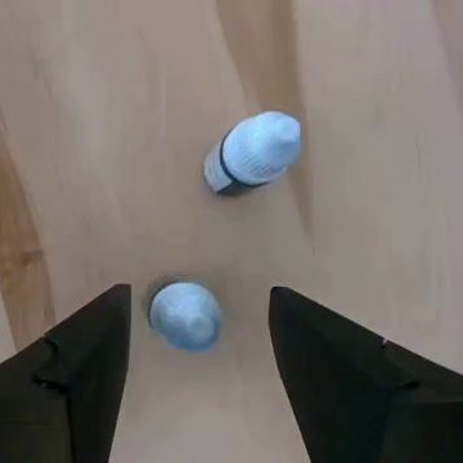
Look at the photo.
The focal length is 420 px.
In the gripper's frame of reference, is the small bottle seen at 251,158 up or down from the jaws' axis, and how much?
3.8 centimetres up
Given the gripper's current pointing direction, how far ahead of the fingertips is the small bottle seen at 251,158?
About 0.9 centimetres
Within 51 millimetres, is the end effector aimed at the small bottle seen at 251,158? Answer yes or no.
Yes
